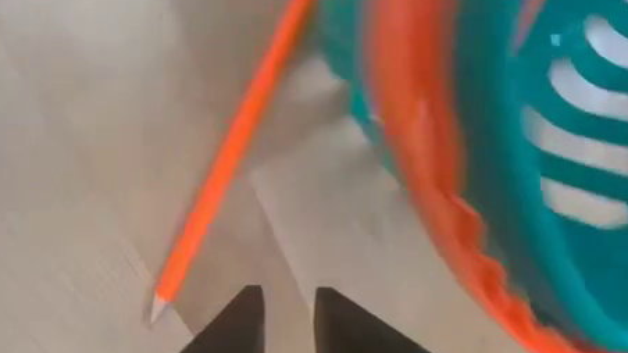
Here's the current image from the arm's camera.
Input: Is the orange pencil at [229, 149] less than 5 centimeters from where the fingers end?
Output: no
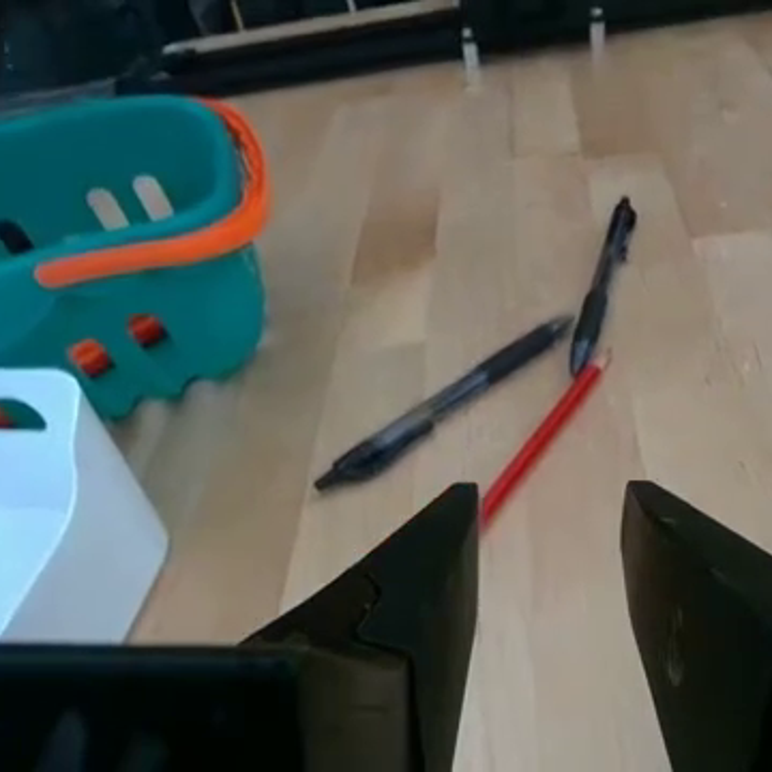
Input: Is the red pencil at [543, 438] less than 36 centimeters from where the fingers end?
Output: yes
